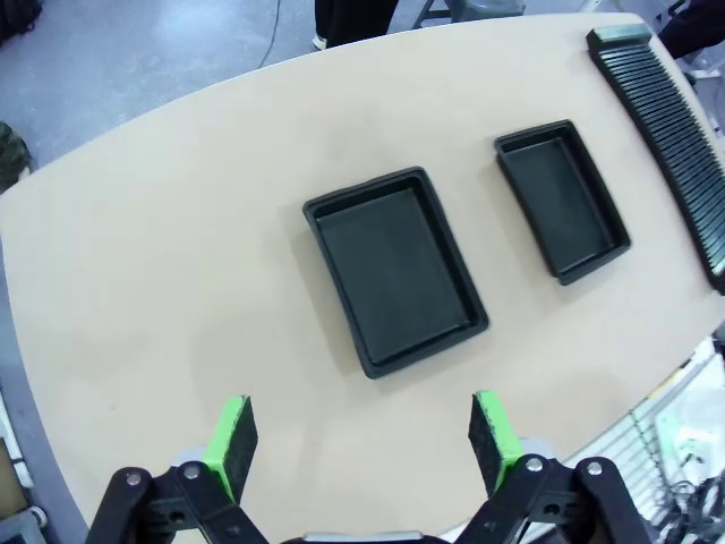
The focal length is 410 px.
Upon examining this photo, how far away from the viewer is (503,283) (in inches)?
17.69

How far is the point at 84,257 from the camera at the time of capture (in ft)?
1.290

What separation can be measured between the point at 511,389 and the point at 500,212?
8.11 inches

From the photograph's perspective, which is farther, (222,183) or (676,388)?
(676,388)

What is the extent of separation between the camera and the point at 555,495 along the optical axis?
9.1cm

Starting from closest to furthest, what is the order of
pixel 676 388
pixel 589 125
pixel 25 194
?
1. pixel 25 194
2. pixel 589 125
3. pixel 676 388

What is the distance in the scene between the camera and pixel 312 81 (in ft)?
1.517

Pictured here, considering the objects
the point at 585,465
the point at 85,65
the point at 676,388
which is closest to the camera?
the point at 585,465

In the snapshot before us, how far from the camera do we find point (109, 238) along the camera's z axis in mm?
401

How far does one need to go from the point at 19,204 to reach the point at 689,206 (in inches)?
37.79

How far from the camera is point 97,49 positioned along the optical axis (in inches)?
52.02

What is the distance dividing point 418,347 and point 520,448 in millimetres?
308

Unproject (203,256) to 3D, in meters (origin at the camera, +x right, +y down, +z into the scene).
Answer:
(-0.170, -0.022, 0.412)

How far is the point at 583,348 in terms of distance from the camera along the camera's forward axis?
17.74 inches

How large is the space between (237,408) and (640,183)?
2.029 ft

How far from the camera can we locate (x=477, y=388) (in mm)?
427

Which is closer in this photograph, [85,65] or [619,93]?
[619,93]

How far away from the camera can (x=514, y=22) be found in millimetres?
525

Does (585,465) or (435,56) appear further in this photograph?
(435,56)

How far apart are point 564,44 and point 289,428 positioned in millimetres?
680

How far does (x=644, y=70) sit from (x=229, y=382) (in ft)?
2.583

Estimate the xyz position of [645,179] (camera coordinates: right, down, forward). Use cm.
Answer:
(42.8, -14.8, 50.6)

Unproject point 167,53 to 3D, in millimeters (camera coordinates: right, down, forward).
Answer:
(-796, -905, 1352)
